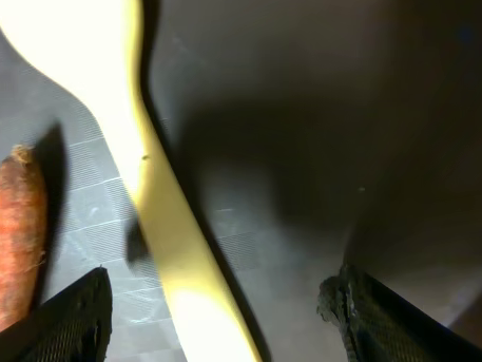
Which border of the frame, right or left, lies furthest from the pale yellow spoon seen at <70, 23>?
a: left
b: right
b
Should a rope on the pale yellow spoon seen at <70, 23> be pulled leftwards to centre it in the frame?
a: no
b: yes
a
